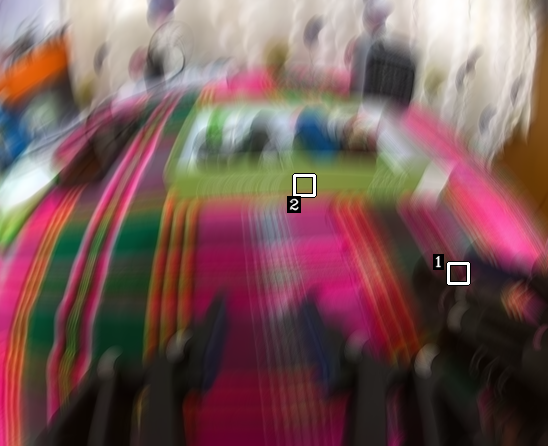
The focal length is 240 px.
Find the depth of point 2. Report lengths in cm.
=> roughly 16.9 cm
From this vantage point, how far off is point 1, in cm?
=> roughly 13.9 cm
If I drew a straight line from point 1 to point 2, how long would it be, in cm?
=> roughly 13.9 cm
